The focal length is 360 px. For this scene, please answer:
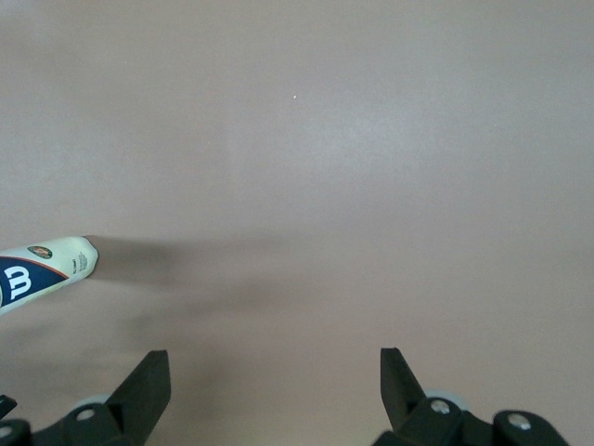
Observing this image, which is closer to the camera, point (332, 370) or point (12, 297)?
point (12, 297)

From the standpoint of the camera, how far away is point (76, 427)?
0.098 meters

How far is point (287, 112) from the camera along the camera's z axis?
1.872 ft

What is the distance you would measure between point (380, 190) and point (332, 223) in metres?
0.094

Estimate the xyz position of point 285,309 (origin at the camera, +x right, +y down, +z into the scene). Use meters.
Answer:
(-0.023, 0.144, 0.606)

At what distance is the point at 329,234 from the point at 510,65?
1.280 ft

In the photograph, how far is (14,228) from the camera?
23.30 inches

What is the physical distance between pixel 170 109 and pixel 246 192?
0.588ft

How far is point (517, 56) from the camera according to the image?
0.558 meters

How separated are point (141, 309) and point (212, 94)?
376mm

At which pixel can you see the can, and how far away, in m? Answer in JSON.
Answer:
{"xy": [42, 265], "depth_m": 0.462}

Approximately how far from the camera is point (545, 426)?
0.094m

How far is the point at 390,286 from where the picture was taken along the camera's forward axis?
0.601 metres

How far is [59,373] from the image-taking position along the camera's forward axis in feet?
2.031

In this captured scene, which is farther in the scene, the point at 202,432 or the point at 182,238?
the point at 202,432

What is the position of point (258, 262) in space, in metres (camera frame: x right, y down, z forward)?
(-0.068, 0.063, 0.597)

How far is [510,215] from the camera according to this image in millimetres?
587
